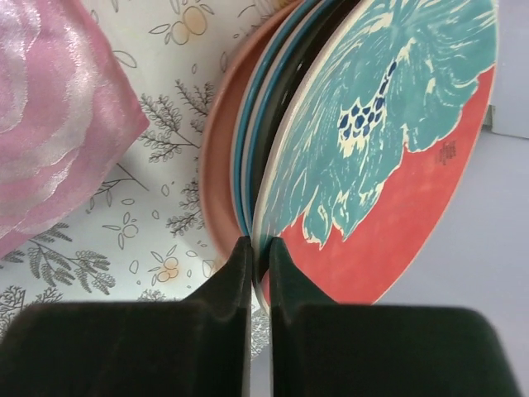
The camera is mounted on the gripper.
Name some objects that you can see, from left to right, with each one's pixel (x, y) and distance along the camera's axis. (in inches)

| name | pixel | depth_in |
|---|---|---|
| pink cloth | [69, 112] | 4.6 |
| brown plate | [215, 193] | 7.2 |
| blue plate | [282, 59] | 5.6 |
| blue plate | [283, 32] | 5.9 |
| black plate | [304, 52] | 5.5 |

